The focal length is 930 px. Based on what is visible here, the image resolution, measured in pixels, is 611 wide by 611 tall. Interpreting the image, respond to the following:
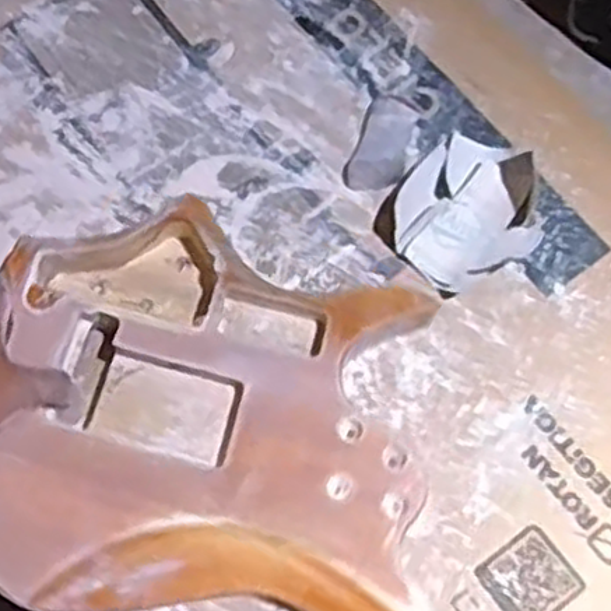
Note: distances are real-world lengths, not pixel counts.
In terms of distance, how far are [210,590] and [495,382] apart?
0.24 metres

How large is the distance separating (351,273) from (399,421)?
11.2cm

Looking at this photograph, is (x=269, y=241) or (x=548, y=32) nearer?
(x=269, y=241)

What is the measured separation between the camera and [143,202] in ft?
2.26

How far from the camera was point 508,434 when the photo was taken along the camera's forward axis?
2.145ft

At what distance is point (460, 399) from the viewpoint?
660 millimetres

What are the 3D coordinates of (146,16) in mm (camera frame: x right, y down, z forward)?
(-133, -241, 747)

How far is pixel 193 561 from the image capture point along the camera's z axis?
1.878 ft

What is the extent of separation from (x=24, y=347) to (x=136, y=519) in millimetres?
133

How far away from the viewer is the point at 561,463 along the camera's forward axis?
0.65 meters

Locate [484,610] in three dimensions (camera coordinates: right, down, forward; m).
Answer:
(0.109, 0.190, 0.614)

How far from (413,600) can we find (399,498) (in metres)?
0.06

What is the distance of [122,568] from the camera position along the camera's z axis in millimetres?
563

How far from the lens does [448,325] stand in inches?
26.61

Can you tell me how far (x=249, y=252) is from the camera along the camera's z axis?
0.69 metres

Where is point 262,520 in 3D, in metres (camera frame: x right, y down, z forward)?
(-0.028, 0.131, 0.579)

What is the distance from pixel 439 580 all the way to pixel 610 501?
0.12m

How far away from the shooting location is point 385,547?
58.0 centimetres

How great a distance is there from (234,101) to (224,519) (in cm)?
32.8
